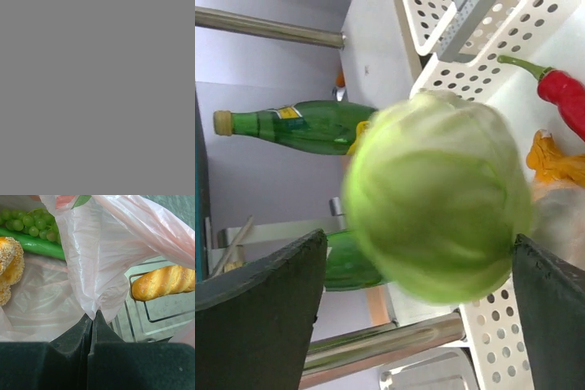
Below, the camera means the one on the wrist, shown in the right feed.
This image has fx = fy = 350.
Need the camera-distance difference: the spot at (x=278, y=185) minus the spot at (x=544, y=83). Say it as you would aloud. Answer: Nineteen inches
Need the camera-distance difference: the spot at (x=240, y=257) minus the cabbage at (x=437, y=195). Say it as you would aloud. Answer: Sixteen inches
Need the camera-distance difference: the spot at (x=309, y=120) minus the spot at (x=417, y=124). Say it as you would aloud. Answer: Eleven inches
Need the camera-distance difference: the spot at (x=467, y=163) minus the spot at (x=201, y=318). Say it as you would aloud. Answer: Two inches
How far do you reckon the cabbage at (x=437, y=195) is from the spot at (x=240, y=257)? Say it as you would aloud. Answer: Nineteen inches
